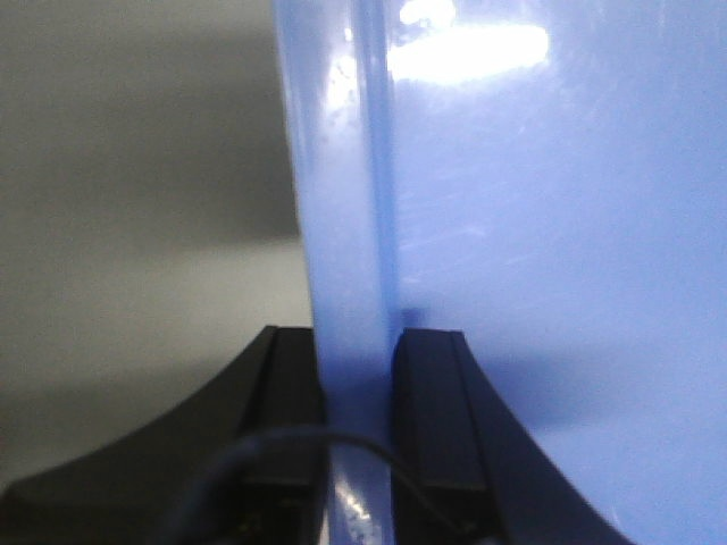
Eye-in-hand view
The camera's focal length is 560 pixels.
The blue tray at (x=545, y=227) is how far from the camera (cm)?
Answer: 13.4 centimetres
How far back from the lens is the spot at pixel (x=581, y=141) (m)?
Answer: 0.128 metres
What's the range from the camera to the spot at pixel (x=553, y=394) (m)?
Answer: 0.147 metres
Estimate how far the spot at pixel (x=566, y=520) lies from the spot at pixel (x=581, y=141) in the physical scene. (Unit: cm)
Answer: 9.0 centimetres
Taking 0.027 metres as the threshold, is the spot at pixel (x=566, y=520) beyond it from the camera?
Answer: Yes
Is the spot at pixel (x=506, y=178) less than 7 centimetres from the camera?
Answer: No
